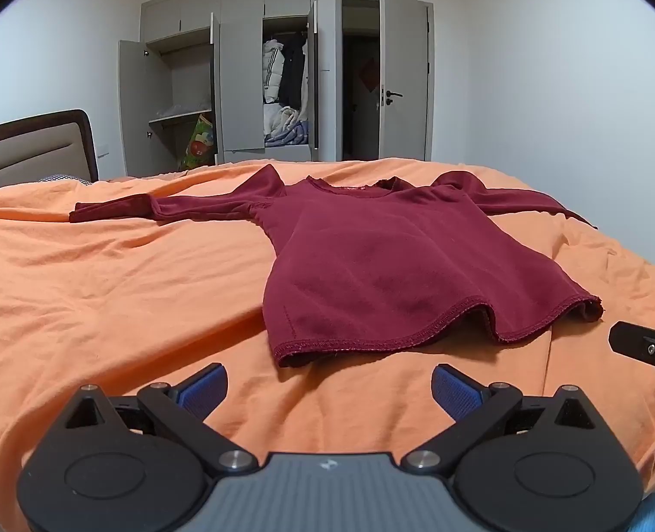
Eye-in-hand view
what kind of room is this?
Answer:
a bedroom
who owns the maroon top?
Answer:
Can't tell from the photo who it belongs to.
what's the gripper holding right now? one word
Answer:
nothing
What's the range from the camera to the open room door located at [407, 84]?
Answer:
The depth is 2383 millimeters.
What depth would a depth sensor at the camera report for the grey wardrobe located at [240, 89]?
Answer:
It's about 2648 millimeters away.
